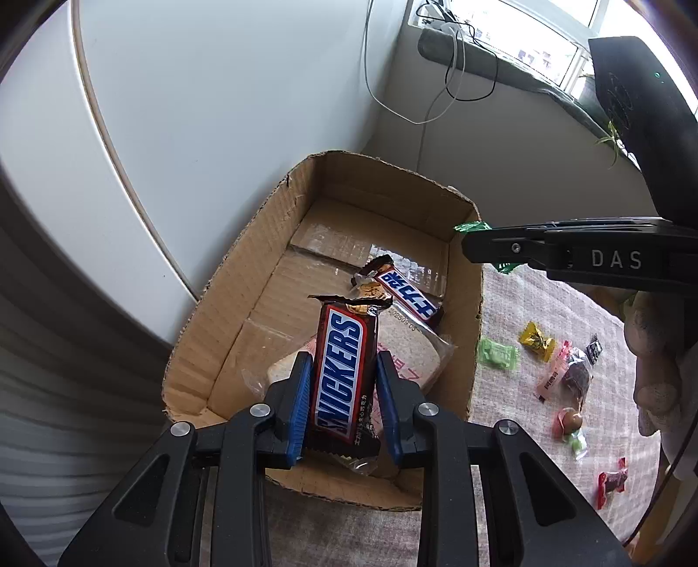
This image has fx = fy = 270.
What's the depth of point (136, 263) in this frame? approx. 10.0 centimeters
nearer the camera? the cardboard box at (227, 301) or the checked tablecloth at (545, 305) the cardboard box
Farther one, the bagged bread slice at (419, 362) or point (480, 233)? the bagged bread slice at (419, 362)
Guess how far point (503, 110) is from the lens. approx. 42.5 centimeters
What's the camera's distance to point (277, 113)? approx. 17.5 centimeters
